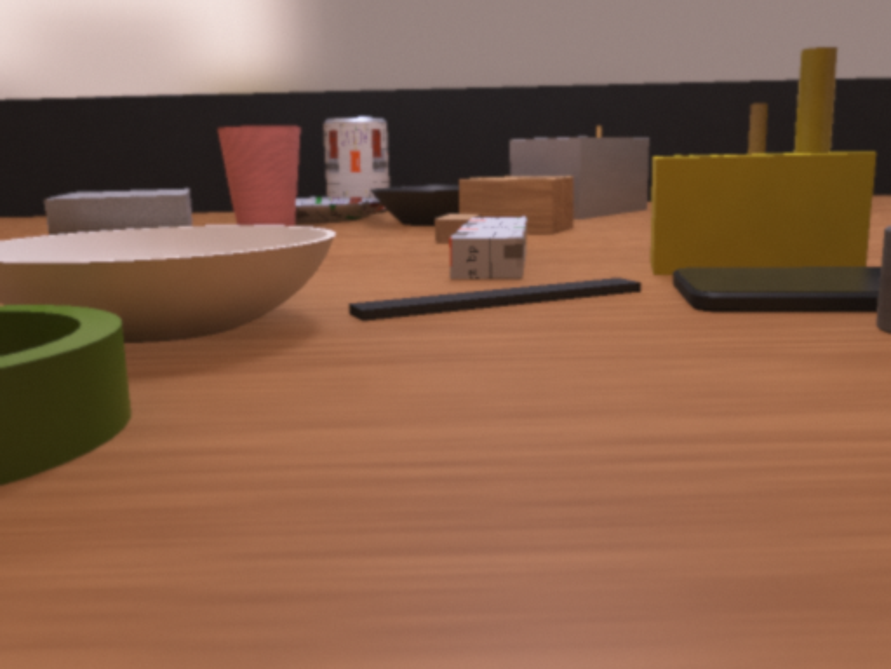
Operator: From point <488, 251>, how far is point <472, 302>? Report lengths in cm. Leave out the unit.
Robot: 9
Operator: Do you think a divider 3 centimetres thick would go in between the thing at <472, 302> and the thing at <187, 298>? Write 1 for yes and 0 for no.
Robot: 0
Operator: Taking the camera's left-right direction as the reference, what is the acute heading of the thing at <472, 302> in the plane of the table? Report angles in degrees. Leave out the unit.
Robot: 24
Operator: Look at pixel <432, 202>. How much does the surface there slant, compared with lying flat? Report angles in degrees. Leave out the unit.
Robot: 50
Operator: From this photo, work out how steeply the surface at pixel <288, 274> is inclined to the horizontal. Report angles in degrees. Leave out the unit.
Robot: 55
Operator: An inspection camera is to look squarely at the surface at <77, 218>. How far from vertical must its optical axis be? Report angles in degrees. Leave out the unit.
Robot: 90
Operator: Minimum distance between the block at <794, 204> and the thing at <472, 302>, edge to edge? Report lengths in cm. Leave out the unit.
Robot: 5
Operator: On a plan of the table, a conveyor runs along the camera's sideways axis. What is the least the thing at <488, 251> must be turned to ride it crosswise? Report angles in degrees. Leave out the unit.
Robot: 7
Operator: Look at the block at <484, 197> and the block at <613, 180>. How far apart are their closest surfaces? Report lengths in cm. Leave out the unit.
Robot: 9
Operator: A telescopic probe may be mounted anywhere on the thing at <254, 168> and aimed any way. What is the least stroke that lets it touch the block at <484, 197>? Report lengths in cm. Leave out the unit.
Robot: 17
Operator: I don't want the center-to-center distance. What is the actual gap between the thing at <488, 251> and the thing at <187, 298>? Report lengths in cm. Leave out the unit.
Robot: 9
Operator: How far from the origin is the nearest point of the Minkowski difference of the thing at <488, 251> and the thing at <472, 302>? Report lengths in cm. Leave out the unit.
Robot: 5
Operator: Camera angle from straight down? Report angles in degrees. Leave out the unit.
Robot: 78
